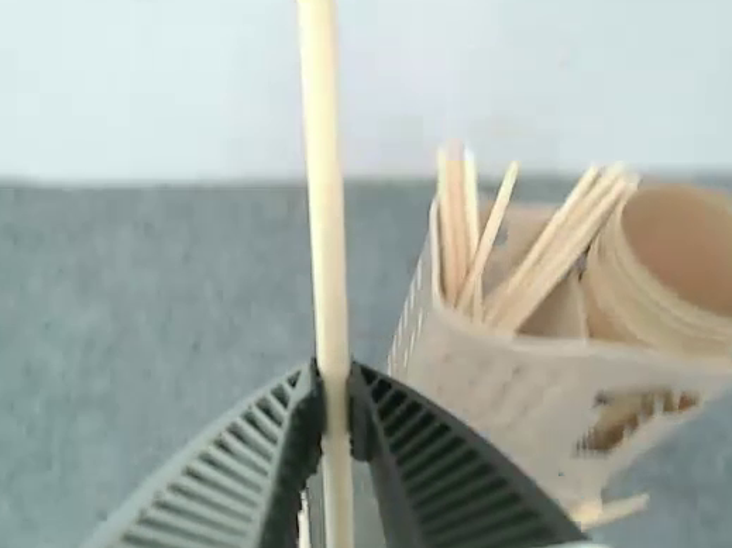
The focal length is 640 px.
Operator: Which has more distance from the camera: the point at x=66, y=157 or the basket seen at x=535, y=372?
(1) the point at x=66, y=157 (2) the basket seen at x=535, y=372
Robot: 1
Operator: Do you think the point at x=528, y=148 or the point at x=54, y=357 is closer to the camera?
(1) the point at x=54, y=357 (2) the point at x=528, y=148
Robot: 1
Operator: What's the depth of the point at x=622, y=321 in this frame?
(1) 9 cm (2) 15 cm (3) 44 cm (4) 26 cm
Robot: 4
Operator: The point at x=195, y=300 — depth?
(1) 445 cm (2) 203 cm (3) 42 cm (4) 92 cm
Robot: 3
